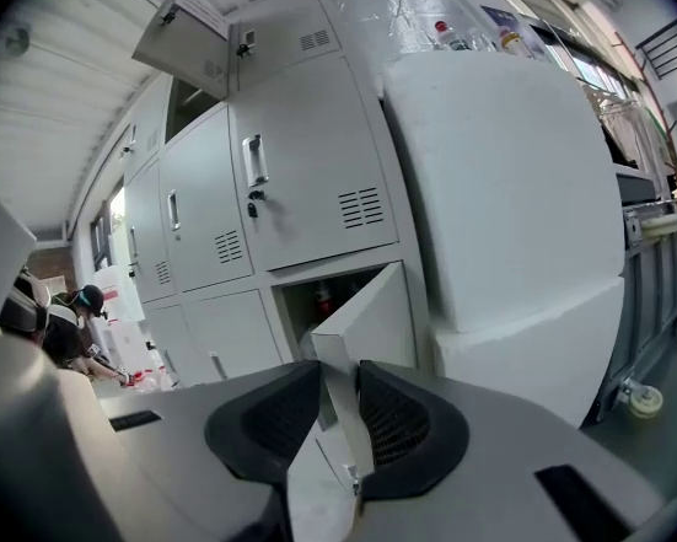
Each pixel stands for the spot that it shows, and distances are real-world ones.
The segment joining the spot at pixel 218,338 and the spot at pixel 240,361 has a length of 3 in.
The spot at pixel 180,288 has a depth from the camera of 17 in.
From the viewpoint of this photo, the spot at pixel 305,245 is 13 in away.
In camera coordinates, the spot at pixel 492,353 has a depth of 9 in.
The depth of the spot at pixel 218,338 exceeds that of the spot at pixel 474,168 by 8 in.
